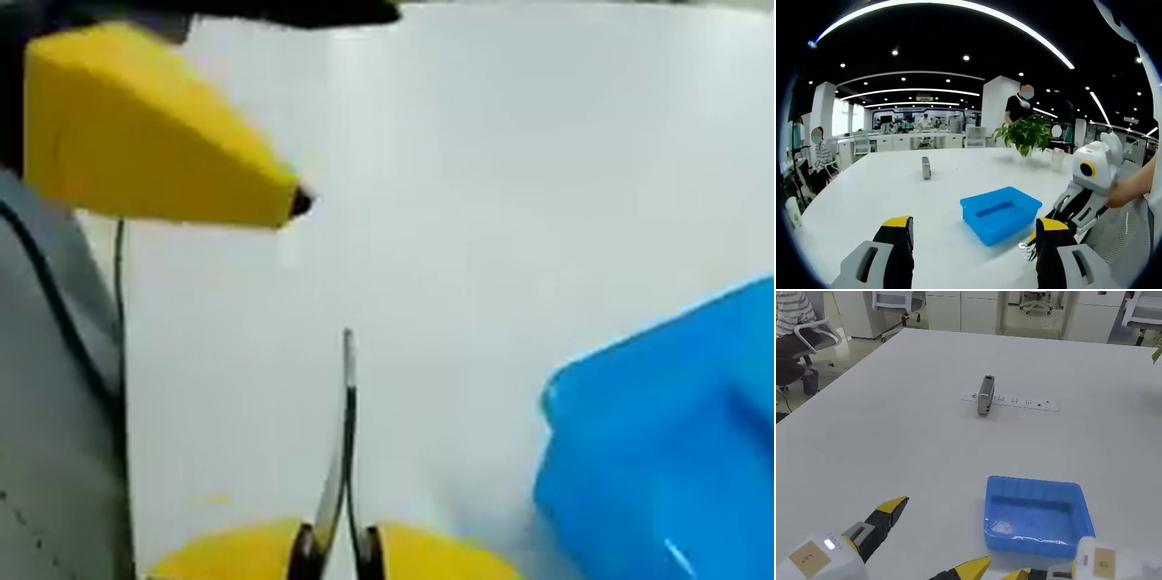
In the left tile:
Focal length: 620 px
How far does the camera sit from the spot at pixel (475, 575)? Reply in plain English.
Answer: The camera is separated from the spot at pixel (475, 575) by 8.8 cm.
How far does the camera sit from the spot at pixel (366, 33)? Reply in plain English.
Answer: The camera is separated from the spot at pixel (366, 33) by 56.2 cm.
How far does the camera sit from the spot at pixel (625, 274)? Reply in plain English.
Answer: The camera is separated from the spot at pixel (625, 274) by 28.6 cm.
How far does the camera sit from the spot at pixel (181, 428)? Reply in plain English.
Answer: The camera is separated from the spot at pixel (181, 428) by 21.2 cm.
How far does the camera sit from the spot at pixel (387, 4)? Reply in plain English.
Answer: The camera is separated from the spot at pixel (387, 4) by 18.7 cm.
